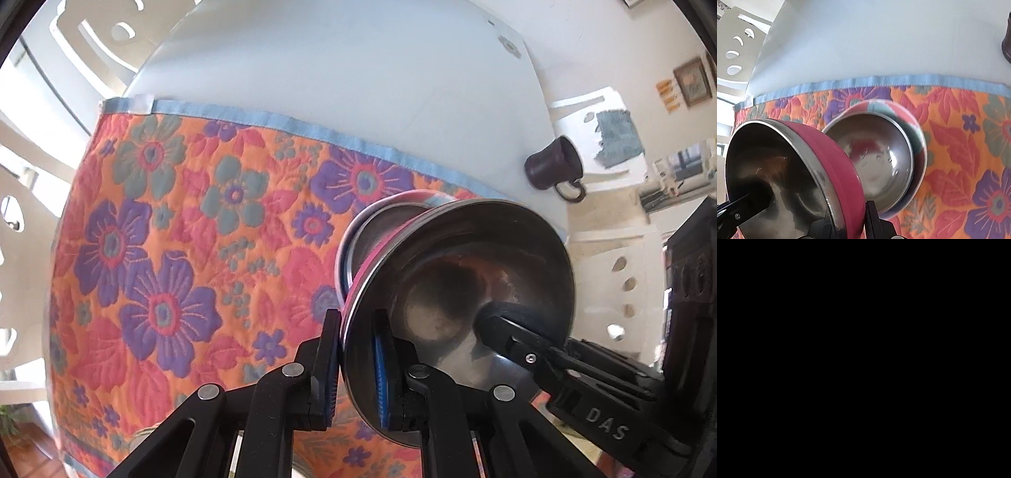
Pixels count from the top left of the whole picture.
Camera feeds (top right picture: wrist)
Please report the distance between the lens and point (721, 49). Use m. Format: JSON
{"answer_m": 0.449}
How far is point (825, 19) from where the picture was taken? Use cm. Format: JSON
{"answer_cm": 41.3}
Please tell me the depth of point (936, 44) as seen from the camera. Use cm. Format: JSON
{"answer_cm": 31.4}
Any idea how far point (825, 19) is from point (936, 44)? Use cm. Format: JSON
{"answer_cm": 27.8}
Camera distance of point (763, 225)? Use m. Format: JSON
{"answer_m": 0.129}
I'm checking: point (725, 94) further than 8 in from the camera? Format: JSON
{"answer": true}
